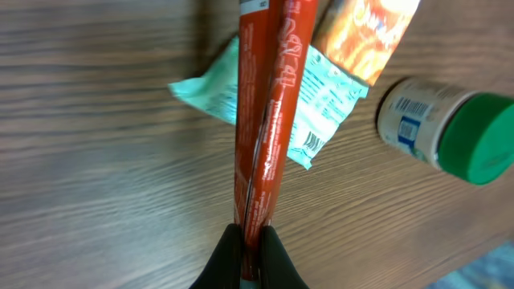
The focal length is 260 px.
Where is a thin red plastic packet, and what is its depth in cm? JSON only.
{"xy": [265, 120], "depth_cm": 8.3}
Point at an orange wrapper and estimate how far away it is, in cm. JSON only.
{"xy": [369, 32], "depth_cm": 17.0}
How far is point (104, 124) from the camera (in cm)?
15.4
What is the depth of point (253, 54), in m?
0.084
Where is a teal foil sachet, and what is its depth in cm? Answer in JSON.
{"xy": [321, 95], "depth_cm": 17.6}
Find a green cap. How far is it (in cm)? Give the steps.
Pixel: (478, 140)
Endpoints: (475, 95), (475, 184)
Span in pixels = 184 - 95 = 89 px
Real span ≈ 6.4 cm
Depth = focal length * real span / span in pixels = 260 * 6.4 / 89 = 18.7 cm
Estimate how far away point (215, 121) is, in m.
0.182
